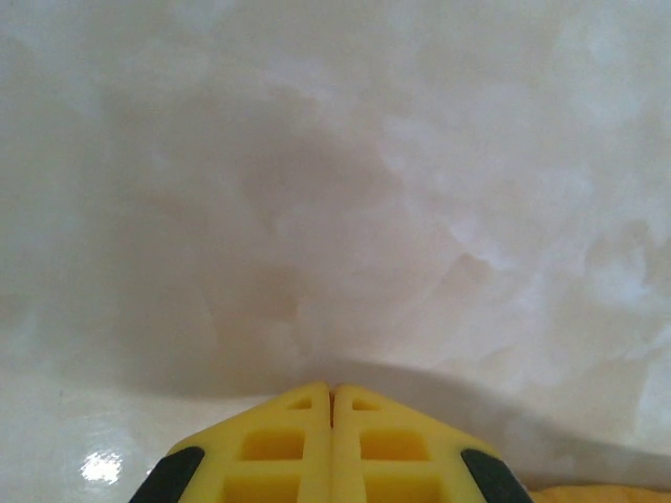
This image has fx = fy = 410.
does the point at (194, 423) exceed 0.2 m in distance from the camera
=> No
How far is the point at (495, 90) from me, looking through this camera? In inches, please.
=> 3.7 in
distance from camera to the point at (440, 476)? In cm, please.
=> 5.8 cm
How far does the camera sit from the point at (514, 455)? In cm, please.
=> 12.3 cm
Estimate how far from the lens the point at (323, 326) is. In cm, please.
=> 9.8 cm
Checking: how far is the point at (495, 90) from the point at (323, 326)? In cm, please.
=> 6.8 cm
